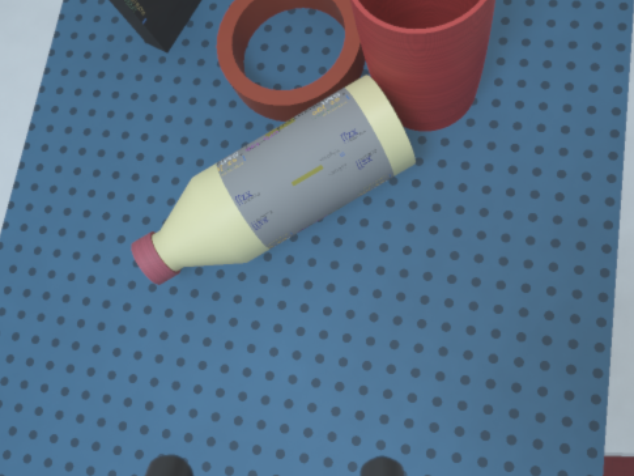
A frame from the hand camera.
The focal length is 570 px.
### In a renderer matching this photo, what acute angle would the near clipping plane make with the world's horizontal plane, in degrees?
about 19°

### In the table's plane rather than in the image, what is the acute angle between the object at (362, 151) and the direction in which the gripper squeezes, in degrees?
about 30°

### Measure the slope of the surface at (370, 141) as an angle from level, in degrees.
about 34°

